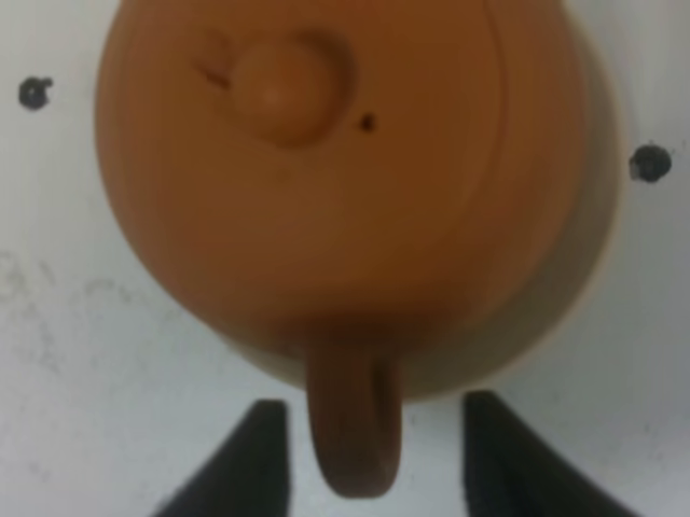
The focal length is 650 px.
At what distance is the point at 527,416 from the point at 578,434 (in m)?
0.012

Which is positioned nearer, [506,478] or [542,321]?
[506,478]

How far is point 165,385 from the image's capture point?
0.174 m

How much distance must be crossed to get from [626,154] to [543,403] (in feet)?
0.199

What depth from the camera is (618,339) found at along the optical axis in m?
0.152

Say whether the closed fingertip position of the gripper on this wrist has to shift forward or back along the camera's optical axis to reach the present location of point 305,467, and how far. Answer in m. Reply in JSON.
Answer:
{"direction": "forward", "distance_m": 0.047}

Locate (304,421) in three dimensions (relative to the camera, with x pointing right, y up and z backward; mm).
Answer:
(-11, -41, -168)

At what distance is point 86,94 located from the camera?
0.577ft

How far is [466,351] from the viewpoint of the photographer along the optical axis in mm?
156

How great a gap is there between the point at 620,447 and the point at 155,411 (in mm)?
116

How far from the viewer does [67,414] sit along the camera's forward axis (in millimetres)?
180

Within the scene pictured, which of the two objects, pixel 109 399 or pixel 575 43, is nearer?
pixel 575 43

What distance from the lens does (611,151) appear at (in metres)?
0.151

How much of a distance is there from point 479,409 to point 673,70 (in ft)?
0.309

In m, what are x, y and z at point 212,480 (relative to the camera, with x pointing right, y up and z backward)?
(-0.018, -0.030, -0.089)

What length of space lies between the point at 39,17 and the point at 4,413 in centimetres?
10.8

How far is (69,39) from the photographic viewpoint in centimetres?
17.7

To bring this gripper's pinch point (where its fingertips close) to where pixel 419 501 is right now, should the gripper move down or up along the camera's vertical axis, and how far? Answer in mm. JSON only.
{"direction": "down", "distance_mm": 29}

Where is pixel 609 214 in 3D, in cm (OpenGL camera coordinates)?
(6.0, 1.0, -15.1)

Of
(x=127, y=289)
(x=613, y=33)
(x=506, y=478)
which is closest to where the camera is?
(x=506, y=478)

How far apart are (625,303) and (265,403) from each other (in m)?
0.088

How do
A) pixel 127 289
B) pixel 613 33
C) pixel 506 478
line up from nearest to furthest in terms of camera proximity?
1. pixel 506 478
2. pixel 613 33
3. pixel 127 289

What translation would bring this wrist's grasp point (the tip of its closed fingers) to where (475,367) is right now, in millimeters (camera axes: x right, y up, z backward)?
(28, 4, -36)

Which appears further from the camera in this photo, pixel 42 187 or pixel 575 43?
pixel 42 187

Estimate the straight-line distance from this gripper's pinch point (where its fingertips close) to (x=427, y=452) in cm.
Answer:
4.8

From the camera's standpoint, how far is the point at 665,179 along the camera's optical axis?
5.88 inches

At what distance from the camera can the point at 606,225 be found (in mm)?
151
